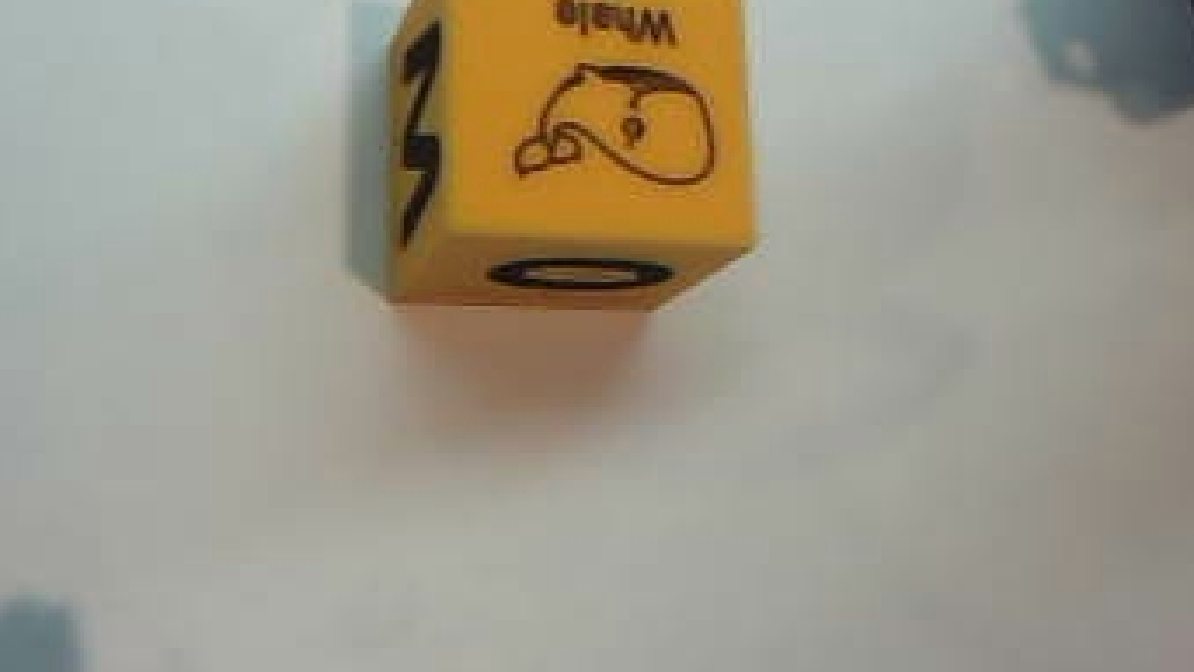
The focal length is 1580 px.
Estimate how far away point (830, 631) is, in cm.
28.8
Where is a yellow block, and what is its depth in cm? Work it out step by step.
Pixel: (569, 78)
Edges: (395, 118), (746, 118)
Span in the image = 746 - 395 = 351 px
Actual span ≈ 6.0 cm
Distance from the camera = focal length × actual span / span in the image = 1580 × 6.0 / 351 = 27.0 cm
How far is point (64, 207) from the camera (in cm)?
26.8
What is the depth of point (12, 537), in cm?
24.9
